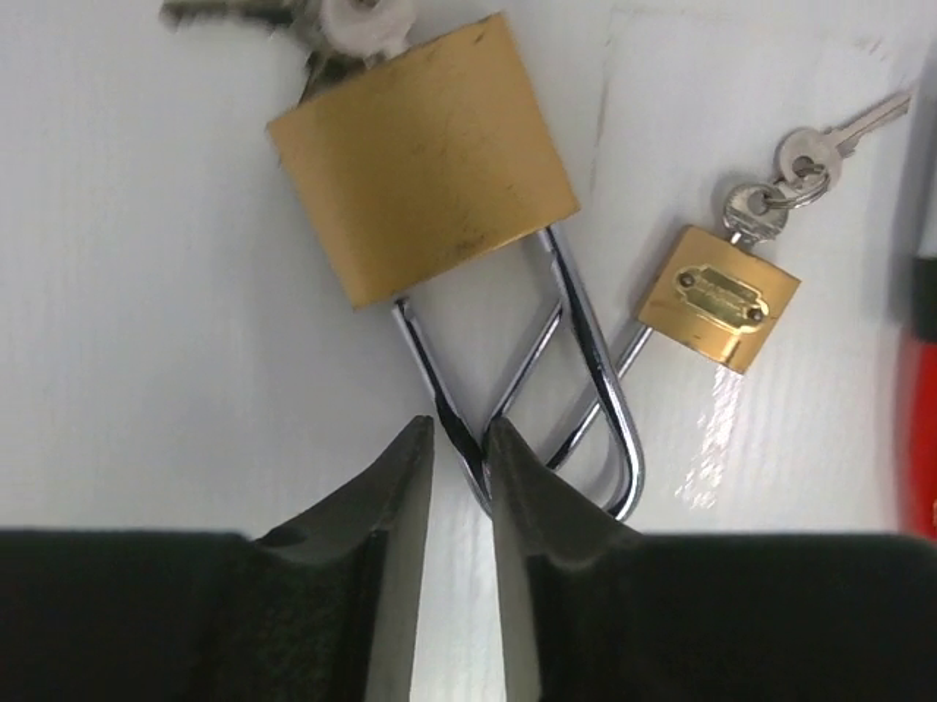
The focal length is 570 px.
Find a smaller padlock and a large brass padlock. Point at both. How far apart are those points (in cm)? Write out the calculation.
Smaller padlock: pixel (718, 299), depth ~ 12.9 cm
Large brass padlock: pixel (425, 164), depth ~ 11.6 cm
Difference across the image ~ 7.1 cm
Depth difference = 12.9 - 11.6 = 1.3 cm
Distance = sqrt(difference across the image**2 + depth difference**2) = sqrt(7.1**2 + 1.3**2) = 7.2 cm
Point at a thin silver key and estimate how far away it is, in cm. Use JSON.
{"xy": [805, 146], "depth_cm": 13.1}
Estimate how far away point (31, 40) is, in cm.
12.5
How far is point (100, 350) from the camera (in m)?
0.143
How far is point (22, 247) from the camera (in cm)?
13.7
